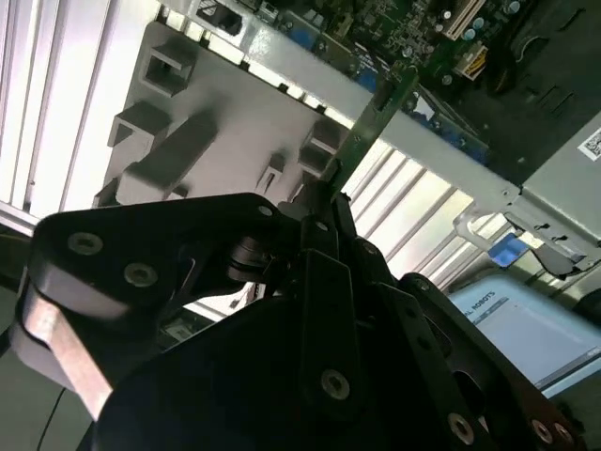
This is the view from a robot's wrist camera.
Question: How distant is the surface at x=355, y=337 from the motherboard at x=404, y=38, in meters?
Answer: Around 0.285 meters

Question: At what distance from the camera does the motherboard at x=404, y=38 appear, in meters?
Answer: Around 0.295 meters

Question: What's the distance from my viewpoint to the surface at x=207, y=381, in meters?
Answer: Around 0.063 meters

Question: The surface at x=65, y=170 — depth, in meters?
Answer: Around 0.412 meters

